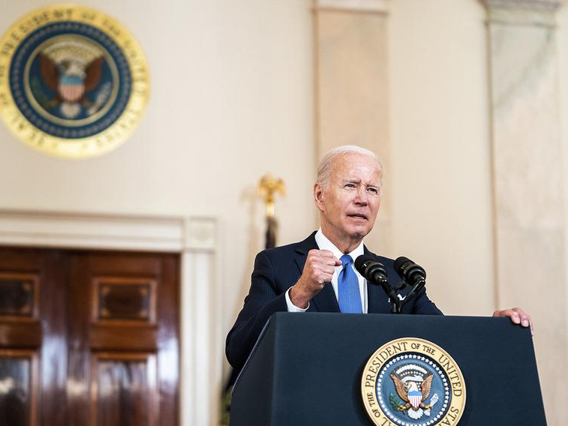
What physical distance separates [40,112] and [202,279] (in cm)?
175

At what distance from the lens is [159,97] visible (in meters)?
14.6

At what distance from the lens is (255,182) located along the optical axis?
14525 mm

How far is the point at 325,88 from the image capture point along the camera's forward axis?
48.4 ft

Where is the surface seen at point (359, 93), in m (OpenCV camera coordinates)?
(0.59, -0.94, 14.87)

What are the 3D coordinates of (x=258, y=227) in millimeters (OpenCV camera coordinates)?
(-194, 111, 14439)

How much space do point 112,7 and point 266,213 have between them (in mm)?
2084

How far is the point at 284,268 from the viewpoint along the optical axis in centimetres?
631

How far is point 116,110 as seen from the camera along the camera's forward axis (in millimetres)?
14438

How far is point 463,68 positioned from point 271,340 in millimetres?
10778

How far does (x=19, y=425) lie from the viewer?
13.6m

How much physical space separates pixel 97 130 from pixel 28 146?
1.89 ft

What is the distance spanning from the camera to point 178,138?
47.5 ft

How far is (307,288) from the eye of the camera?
5.27 metres

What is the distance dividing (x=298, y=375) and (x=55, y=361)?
9230mm

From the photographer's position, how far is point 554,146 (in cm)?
1528

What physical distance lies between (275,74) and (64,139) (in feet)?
5.95

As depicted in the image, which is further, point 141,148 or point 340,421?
point 141,148

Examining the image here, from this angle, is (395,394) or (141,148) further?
(141,148)

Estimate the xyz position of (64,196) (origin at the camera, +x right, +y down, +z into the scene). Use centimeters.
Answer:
(-162, -12, 1396)

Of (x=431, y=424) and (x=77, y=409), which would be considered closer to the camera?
(x=431, y=424)
